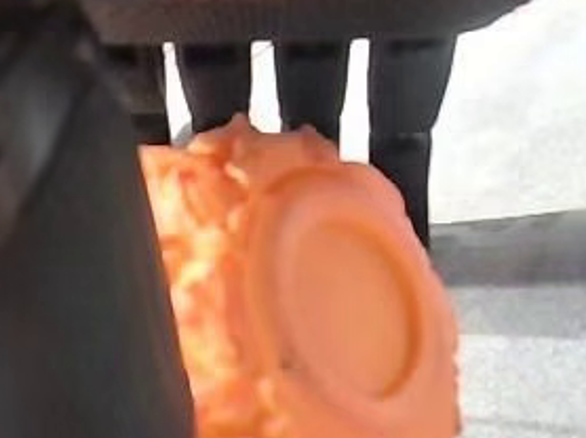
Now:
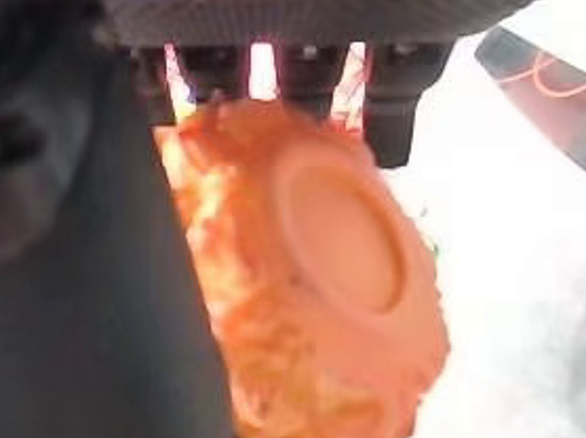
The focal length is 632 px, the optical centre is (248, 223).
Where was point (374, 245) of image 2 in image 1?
moved
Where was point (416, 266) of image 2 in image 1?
moved
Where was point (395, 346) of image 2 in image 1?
moved
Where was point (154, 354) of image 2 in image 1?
on the gripper
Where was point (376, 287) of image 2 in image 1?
moved
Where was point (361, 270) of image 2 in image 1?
moved
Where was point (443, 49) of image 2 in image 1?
on the gripper
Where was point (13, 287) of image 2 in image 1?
on the gripper
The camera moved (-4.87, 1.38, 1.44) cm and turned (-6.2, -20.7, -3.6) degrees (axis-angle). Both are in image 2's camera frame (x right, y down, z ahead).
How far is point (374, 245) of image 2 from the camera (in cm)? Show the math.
Match in image 1: it moved, so can't triangulate
Depth ~ 11.5 cm
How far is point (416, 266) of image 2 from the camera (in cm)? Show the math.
Match in image 1: it moved, so can't triangulate
Depth ~ 11.9 cm
